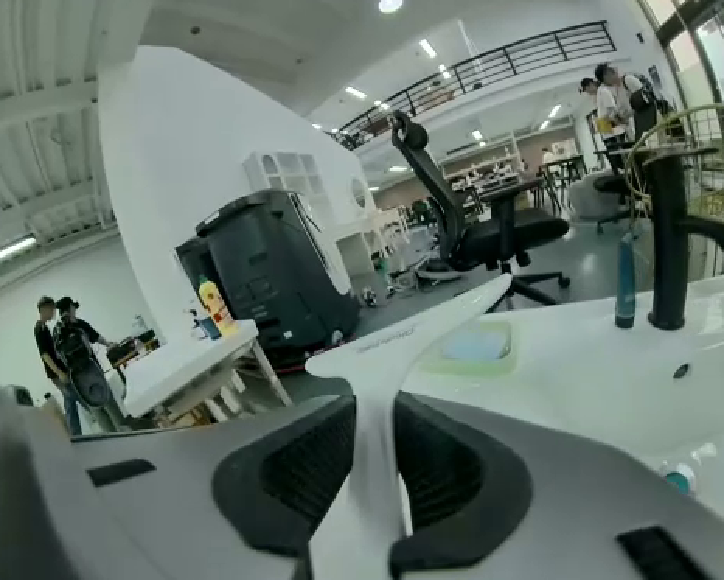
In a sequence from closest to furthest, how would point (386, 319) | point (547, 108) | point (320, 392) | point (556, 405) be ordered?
1. point (556, 405)
2. point (320, 392)
3. point (386, 319)
4. point (547, 108)

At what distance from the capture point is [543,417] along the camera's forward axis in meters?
0.15

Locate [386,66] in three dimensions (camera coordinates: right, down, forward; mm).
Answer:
(540, -5696, 4527)

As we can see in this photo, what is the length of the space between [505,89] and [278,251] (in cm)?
567.9

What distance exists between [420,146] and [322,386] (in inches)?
51.43

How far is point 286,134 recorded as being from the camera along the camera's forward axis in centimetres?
296.8

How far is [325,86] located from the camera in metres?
5.16

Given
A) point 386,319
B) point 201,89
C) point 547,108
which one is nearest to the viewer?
point 386,319

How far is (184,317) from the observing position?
1151 millimetres

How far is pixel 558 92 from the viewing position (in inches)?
117.73

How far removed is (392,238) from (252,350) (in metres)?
3.84

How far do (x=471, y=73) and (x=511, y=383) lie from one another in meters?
6.79

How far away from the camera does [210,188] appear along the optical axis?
197.6cm

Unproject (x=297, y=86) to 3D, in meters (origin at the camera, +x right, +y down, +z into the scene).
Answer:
(-1.911, -5.736, 5.250)

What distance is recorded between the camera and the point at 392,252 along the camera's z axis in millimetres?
4140

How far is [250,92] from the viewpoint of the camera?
2.51m

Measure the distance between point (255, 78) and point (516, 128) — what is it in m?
6.63

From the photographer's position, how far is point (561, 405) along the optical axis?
152 millimetres

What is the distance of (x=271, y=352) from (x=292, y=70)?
7238mm

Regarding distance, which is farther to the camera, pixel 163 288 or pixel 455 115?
pixel 455 115

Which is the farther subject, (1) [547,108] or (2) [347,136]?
(2) [347,136]

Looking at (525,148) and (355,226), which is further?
(525,148)

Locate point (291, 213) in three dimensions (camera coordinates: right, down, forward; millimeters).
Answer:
(-421, -447, 1322)
